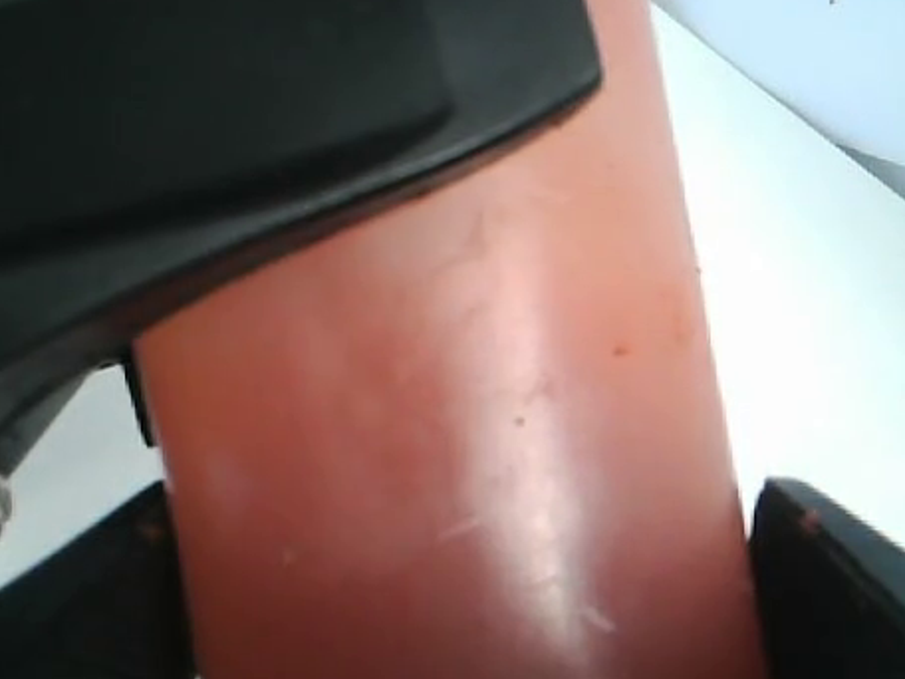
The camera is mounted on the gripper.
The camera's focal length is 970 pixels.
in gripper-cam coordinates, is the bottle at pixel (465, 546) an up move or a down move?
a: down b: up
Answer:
b
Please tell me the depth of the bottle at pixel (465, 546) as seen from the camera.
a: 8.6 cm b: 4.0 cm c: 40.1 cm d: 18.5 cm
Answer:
a
